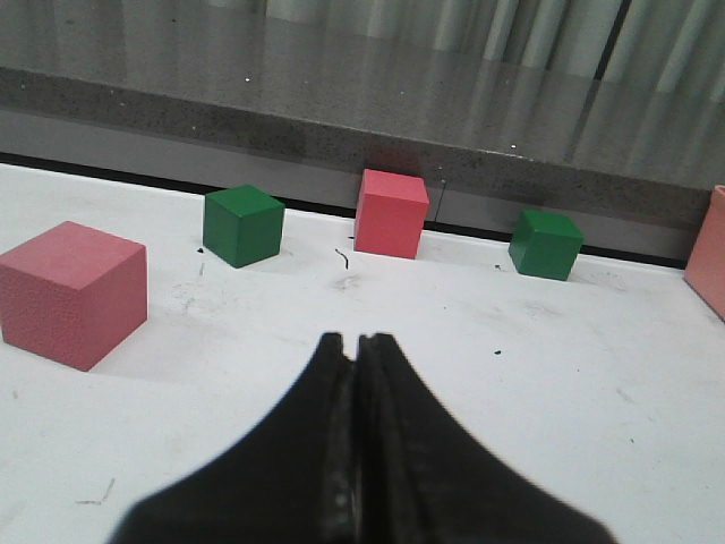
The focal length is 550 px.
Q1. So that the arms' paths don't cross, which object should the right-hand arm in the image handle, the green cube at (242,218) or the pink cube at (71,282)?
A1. The green cube.

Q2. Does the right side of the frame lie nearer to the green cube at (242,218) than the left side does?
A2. No.

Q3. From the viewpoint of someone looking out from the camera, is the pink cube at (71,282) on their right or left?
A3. Left.

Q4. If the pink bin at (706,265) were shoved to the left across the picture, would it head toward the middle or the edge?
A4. The middle.

